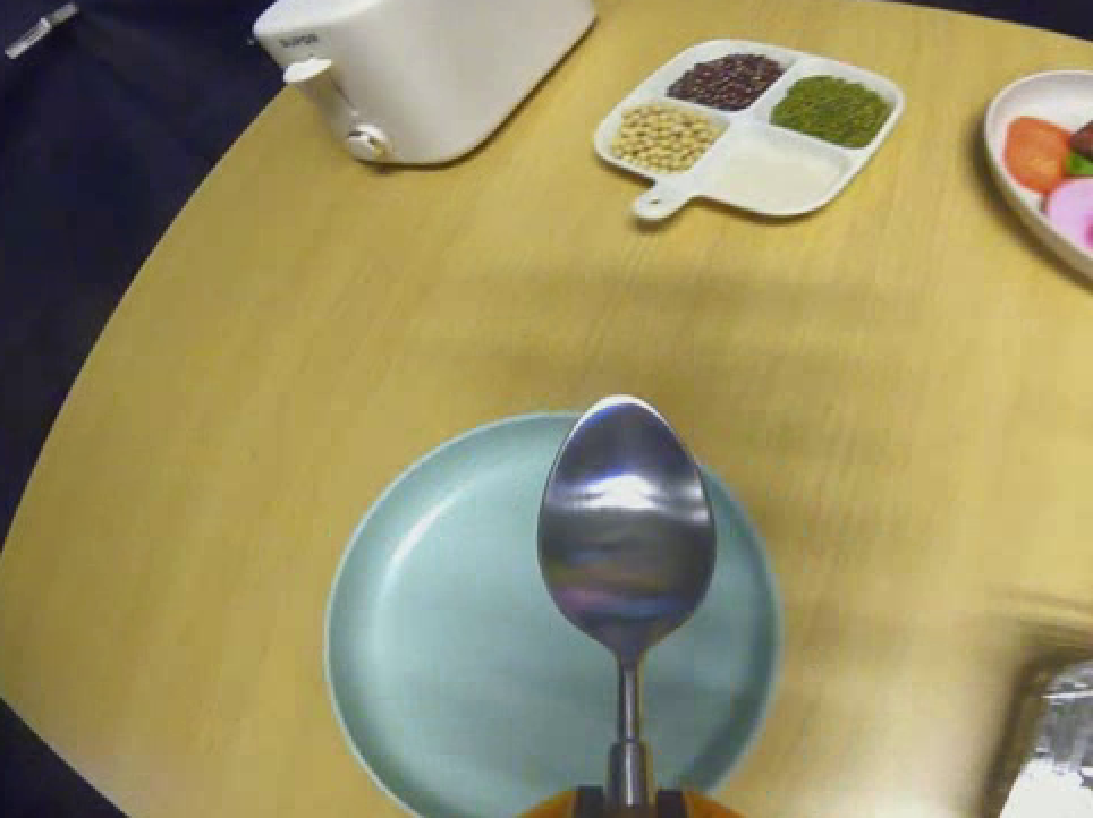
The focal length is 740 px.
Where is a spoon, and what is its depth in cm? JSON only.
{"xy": [624, 535], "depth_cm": 15.5}
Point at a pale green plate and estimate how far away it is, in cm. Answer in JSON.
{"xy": [441, 642], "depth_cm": 32.5}
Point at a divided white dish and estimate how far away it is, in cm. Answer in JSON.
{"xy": [753, 130], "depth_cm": 37.7}
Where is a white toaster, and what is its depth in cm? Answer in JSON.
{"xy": [422, 30], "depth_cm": 33.3}
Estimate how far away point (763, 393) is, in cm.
33.8
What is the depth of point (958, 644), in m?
0.281
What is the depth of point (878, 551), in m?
0.302
